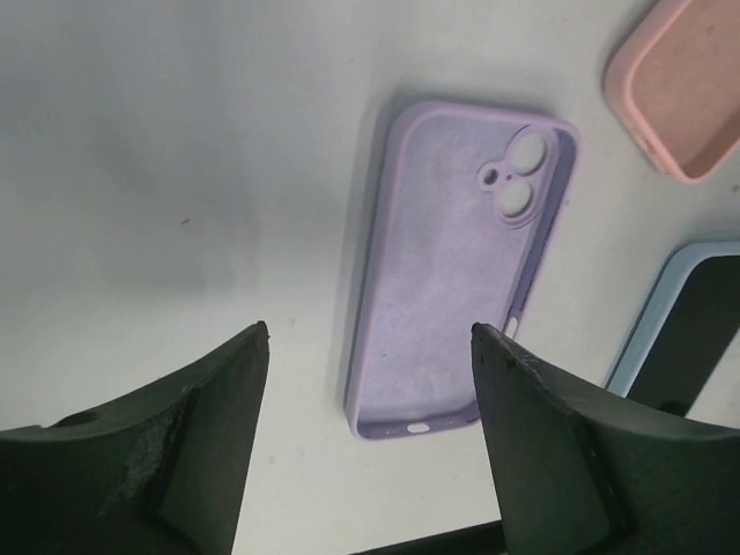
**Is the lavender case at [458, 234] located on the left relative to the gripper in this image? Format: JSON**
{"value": false}

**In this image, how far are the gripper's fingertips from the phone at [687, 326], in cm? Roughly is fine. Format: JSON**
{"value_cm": 20}

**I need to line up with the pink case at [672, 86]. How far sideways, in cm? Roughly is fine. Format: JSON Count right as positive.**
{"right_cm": 12}

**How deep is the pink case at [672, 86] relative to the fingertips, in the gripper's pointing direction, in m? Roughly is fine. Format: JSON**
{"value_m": 0.09}

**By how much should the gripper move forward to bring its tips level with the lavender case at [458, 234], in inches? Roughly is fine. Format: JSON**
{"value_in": 2}

